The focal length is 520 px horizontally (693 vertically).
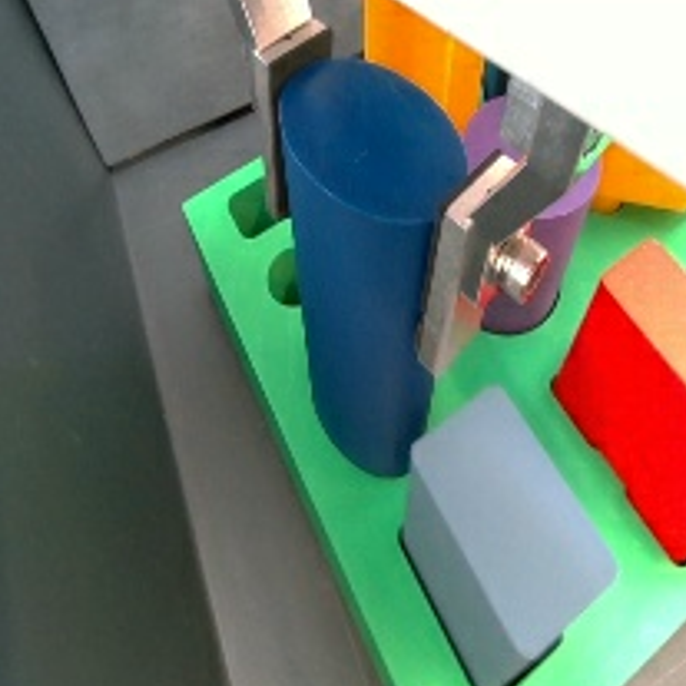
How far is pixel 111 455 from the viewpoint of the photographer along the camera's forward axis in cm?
20.9

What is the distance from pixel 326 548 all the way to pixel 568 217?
0.132 m

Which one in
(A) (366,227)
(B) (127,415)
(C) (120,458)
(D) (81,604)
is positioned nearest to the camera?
(A) (366,227)

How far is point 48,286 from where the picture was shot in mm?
218

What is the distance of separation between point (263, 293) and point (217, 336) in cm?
6.3

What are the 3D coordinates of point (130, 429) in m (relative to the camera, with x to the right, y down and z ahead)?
(-0.097, 0.030, 0.233)

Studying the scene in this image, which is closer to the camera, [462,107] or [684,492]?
[684,492]

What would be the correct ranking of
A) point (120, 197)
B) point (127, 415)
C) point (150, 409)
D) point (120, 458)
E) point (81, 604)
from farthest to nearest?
1. point (120, 197)
2. point (150, 409)
3. point (127, 415)
4. point (120, 458)
5. point (81, 604)

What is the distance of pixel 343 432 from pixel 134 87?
0.250 meters

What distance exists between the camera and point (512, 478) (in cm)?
14.0

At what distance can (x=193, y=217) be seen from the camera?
0.257 meters

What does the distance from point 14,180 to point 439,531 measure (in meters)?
0.215

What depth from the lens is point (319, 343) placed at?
0.167 metres

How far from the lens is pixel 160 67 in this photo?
341 mm

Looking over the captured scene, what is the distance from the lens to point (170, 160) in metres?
0.347

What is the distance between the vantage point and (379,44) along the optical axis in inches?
8.37

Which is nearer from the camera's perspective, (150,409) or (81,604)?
(81,604)

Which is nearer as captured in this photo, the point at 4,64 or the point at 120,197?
the point at 4,64

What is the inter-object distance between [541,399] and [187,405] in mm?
172

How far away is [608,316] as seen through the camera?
16.9 cm

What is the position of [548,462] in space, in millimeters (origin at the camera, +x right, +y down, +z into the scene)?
(56, 24, 141)

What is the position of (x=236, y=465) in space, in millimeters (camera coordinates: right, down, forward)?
(-52, 45, 253)

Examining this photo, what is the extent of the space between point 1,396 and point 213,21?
25.2 cm
